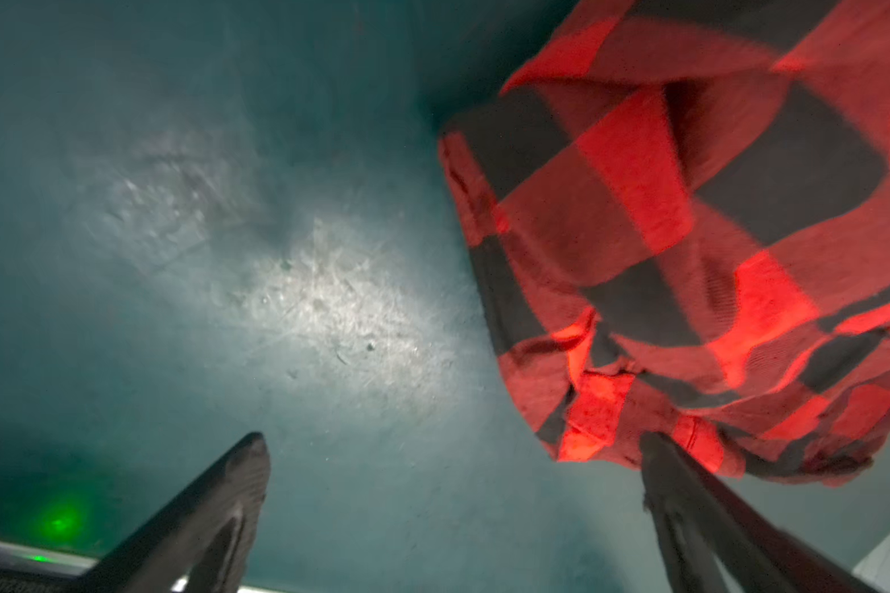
Distance from the jaw tips to the cloth at column 726, row 178 along the approach axis (cm)?
Approx. 3.1 cm.
How far must the arm move sideways so the gripper is aligned with the cloth at column 726, row 178 (cm)?
7.0 cm to the right.
In this wrist-cam shot, should you move up or down to point straight at the cloth at column 726, row 178?
Up.
